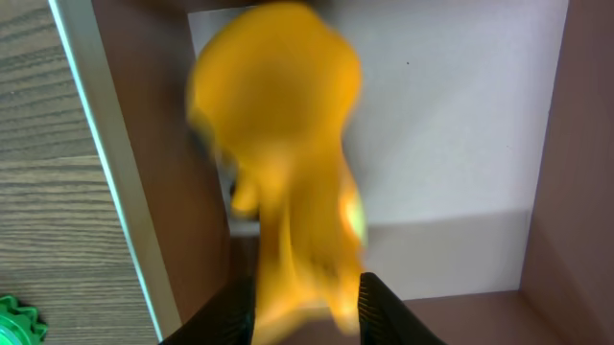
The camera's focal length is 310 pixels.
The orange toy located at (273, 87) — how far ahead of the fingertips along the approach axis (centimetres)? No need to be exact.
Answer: About 3 cm
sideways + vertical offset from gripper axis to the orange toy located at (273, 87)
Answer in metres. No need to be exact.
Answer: Left by 0.01 m, up by 0.05 m
